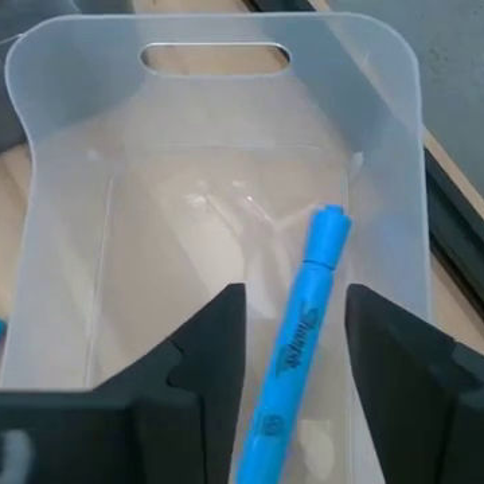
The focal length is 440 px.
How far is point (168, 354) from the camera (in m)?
0.07
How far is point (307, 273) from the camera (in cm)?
18.9
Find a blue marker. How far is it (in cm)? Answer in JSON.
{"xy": [304, 316], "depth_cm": 18.3}
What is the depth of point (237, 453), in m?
0.19
